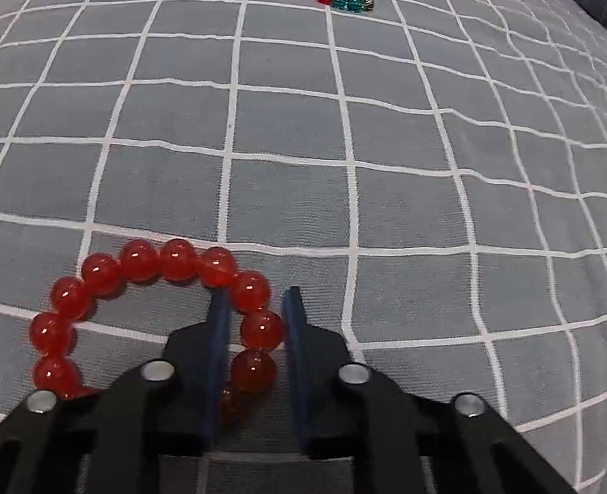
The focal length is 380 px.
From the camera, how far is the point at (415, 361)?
0.12 m

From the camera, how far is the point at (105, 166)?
0.13 m

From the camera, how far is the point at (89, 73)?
0.15 m

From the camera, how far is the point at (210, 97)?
0.15 m

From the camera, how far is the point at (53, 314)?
0.10 m

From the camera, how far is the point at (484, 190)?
0.16 m

